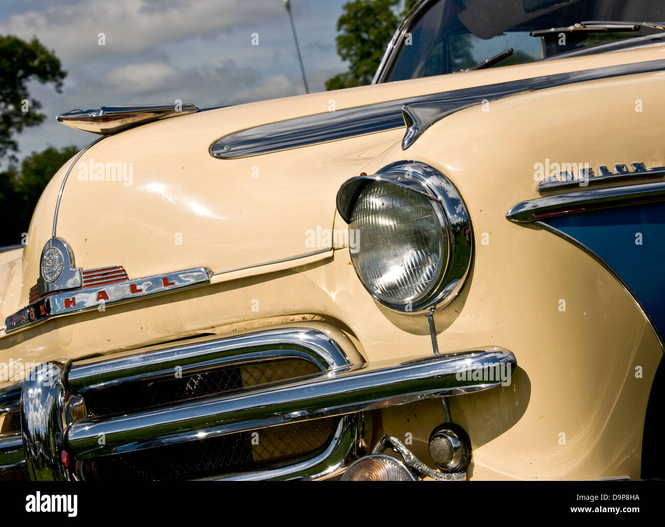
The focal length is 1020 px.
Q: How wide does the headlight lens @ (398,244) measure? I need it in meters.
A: Just about 0.165 m.
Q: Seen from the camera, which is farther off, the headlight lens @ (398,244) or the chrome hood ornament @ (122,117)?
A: the chrome hood ornament
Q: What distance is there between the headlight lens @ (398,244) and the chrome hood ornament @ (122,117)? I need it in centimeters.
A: 66.9 cm or so.
